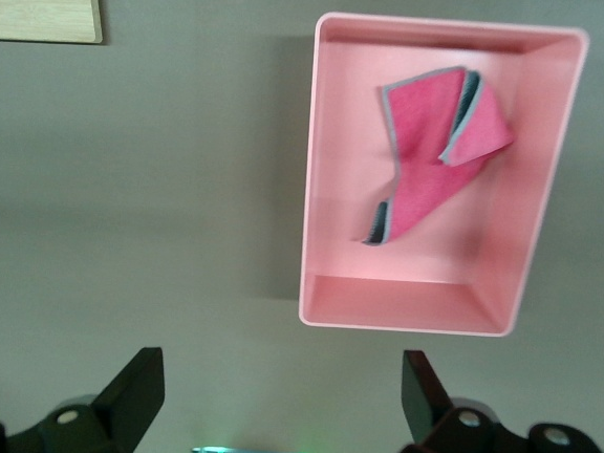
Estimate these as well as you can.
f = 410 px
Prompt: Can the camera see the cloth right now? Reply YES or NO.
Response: YES

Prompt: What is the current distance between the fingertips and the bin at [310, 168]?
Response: 25.5 centimetres from the fingertips.

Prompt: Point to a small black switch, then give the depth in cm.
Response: I can't see the small black switch here.

